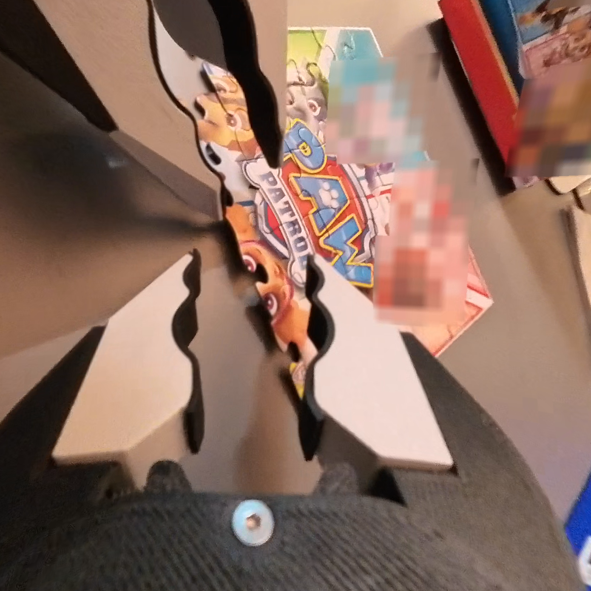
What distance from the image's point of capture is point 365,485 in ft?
0.229

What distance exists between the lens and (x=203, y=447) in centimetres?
14.0

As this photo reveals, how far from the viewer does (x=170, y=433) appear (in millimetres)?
66

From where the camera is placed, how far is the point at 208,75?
0.171 meters

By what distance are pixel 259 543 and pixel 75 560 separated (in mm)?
25

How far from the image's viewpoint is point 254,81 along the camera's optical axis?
0.396 feet

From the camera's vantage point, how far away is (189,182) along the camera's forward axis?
118 mm

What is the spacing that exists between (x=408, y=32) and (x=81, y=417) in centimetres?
36.8

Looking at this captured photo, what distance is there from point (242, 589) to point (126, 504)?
0.020 m

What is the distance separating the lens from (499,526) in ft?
0.193

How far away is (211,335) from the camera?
0.150 m

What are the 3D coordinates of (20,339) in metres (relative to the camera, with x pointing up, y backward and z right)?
(-0.015, -0.109, -0.097)

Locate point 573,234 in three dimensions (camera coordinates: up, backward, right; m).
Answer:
(0.068, -0.415, 0.298)

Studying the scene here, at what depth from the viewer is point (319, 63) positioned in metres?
0.226

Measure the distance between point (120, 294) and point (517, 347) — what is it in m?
0.302

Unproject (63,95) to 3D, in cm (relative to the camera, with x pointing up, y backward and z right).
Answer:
(5.0, -7.7, -5.8)
